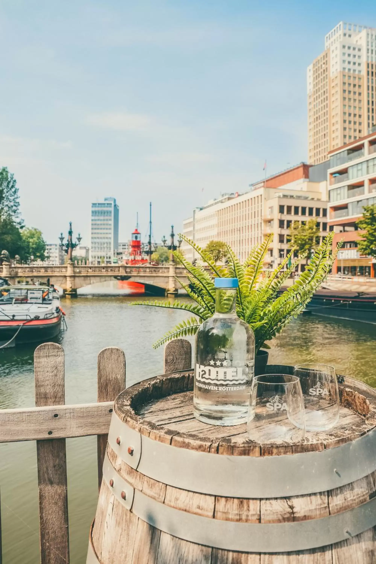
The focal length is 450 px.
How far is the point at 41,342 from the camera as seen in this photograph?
1709cm

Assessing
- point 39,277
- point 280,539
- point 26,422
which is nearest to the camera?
point 280,539

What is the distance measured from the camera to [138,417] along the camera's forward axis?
152cm

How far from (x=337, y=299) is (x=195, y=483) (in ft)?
86.3

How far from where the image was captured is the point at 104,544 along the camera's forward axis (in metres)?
1.51

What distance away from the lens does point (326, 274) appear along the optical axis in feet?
7.17

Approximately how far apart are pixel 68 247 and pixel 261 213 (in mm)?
37878

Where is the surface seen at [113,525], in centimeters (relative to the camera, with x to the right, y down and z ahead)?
(-25, 82, 150)

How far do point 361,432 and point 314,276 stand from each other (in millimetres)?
948

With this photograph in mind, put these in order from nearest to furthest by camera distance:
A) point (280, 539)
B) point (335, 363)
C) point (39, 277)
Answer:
point (280, 539) → point (335, 363) → point (39, 277)

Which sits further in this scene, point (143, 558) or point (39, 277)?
point (39, 277)

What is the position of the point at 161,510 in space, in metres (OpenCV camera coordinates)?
(-0.08, 0.68, 1.34)

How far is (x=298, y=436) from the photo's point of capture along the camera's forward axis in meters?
1.39

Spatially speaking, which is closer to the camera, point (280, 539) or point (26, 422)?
point (280, 539)

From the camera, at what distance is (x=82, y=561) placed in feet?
14.0

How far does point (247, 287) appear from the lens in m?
2.23

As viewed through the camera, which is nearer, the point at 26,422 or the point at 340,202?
the point at 26,422

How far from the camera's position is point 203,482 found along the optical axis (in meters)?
1.29

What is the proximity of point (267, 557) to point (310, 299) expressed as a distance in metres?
1.26

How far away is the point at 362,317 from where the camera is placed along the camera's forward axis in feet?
78.0

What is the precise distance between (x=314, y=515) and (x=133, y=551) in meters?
0.57

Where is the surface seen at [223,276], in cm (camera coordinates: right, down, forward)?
(19, -3, 236)

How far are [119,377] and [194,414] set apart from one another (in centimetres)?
57
